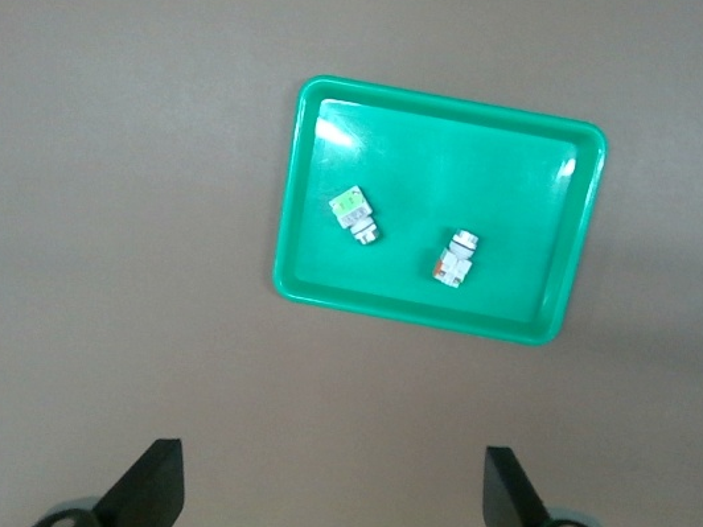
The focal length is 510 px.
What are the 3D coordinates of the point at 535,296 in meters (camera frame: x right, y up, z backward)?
(0.219, -0.039, -0.599)

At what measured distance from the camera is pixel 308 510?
0.676 m

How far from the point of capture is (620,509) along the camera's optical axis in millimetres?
643

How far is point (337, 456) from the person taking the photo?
0.658 metres

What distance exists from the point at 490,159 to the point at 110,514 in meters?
0.537

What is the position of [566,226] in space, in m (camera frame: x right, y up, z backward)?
(0.244, 0.042, -0.575)

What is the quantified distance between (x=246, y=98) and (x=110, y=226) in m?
0.226

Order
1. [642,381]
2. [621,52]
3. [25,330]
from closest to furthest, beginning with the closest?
[621,52] → [642,381] → [25,330]

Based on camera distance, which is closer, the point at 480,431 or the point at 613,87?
the point at 613,87

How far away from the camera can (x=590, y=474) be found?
2.090ft

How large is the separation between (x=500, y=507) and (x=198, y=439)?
61.4 cm

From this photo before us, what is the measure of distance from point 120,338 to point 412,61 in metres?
0.486

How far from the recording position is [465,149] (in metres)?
0.577

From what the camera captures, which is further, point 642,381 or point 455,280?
point 642,381

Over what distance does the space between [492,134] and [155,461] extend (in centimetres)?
52.3

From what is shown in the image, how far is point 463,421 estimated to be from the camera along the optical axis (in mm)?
637

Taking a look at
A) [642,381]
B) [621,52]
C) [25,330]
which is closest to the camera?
[621,52]

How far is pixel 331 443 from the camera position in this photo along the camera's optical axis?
25.82 inches

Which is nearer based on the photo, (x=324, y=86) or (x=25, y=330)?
(x=324, y=86)

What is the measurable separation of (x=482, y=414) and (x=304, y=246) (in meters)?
0.305

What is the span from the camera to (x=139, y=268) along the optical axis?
63.2cm

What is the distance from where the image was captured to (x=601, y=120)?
560 millimetres

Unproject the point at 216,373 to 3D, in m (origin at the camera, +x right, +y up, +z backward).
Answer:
(-0.171, -0.140, -0.650)
